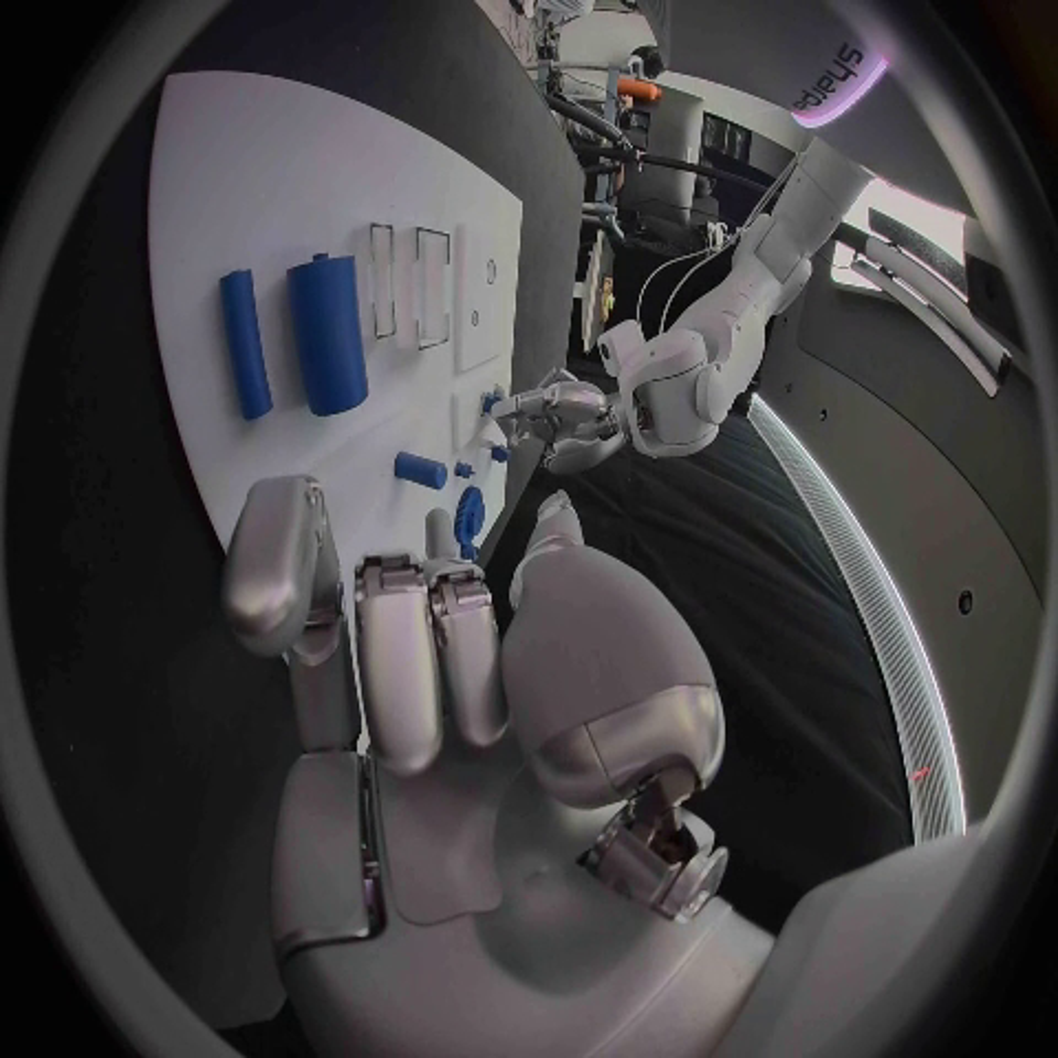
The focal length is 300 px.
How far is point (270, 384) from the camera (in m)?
0.103
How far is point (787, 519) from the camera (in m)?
1.325
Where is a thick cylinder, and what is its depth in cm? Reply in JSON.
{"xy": [325, 307], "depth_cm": 9.7}
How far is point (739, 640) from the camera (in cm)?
79.9
